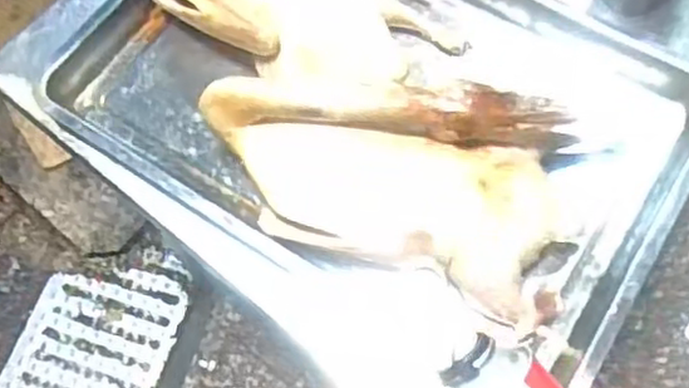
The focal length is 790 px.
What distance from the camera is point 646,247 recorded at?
2.329 feet

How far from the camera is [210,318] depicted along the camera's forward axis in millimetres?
1499

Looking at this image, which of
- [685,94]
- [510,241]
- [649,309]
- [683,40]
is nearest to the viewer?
[510,241]

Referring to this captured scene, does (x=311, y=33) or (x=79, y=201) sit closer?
(x=311, y=33)

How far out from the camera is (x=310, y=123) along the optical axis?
70.3cm

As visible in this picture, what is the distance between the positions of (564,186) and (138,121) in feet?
1.437

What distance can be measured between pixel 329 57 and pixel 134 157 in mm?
218

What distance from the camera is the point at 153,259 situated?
1566 millimetres

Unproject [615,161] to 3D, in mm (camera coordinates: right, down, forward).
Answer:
(273, -33, 804)

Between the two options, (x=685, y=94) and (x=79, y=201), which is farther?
(x=79, y=201)

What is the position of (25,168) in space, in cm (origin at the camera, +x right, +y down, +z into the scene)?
(-66.6, -5.3, 162.9)

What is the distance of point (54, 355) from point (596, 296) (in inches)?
43.79

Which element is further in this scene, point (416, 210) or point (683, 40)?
point (683, 40)

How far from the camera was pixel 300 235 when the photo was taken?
0.714 m

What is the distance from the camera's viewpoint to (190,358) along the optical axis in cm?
147.8

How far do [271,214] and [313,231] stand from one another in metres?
0.041

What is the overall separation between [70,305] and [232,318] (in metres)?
0.322

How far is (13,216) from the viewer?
5.244 ft

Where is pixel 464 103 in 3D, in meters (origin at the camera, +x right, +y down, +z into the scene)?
(0.100, -0.076, 0.660)

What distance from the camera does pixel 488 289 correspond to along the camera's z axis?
2.244 ft

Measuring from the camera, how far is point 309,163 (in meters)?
0.709

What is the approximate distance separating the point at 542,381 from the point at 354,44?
0.428m

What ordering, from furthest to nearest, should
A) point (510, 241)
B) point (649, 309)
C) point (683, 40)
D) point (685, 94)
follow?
point (649, 309) → point (683, 40) → point (685, 94) → point (510, 241)
